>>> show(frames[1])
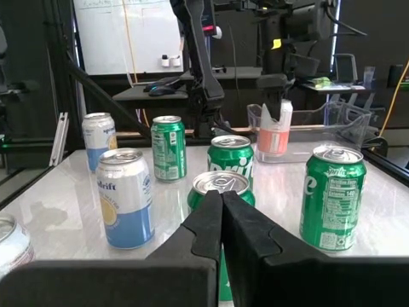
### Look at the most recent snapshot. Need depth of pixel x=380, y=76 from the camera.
About 290.5 cm from the camera.

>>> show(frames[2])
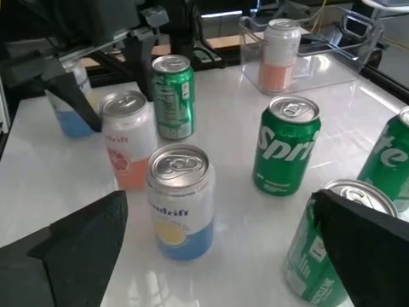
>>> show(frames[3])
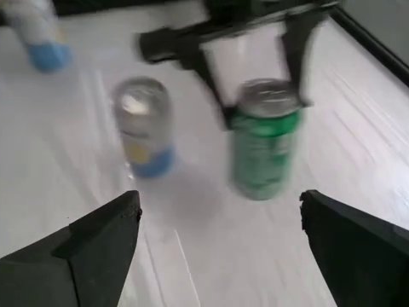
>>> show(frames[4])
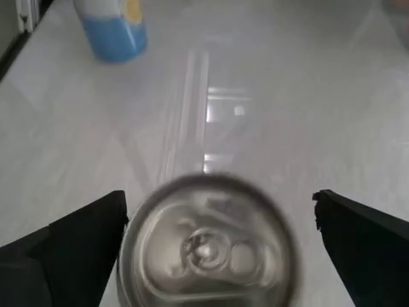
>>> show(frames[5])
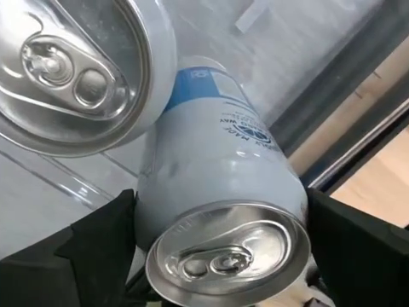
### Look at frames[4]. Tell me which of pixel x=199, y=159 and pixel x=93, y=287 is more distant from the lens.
I'd go with pixel x=199, y=159.

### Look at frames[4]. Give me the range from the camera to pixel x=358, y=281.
Around 8.2 cm.

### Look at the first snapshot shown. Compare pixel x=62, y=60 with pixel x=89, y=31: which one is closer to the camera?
Pretty sure it's pixel x=62, y=60.

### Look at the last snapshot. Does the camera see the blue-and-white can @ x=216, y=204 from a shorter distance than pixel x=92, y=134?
yes

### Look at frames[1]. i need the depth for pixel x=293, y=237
6.8 cm, roughly.

